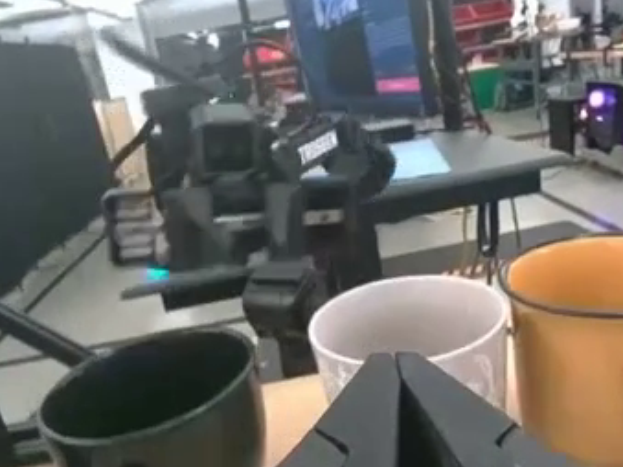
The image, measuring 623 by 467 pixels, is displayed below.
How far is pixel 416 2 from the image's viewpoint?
79.8cm

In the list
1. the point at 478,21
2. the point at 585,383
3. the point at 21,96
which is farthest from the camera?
the point at 478,21

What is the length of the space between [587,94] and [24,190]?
421.0cm

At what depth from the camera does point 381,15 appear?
887mm

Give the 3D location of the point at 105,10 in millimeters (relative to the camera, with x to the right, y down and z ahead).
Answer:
(-1496, -1621, 4485)

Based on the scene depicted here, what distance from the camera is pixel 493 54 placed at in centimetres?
517.3

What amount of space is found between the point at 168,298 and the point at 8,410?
0.318m

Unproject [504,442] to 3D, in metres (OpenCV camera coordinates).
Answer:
(0.023, 0.024, 0.068)

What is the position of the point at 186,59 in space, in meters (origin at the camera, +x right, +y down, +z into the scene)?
(-0.101, -0.140, 0.497)

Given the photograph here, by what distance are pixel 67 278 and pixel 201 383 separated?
397.3 centimetres

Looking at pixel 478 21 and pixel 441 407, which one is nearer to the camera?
pixel 441 407

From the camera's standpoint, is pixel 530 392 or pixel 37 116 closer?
pixel 530 392

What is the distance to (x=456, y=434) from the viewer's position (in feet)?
0.230

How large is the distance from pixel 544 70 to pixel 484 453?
5.575 meters

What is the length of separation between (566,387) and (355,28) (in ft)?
2.700

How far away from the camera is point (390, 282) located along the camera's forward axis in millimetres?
348

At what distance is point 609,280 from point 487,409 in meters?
0.307

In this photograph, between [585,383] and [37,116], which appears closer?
[585,383]

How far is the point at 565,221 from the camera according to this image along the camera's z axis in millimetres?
3574

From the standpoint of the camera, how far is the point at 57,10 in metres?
4.413

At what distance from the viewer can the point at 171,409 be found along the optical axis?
0.343 meters

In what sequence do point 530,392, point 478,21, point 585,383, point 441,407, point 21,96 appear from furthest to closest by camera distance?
point 478,21 → point 21,96 → point 530,392 → point 585,383 → point 441,407

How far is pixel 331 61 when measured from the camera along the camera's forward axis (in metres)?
1.143
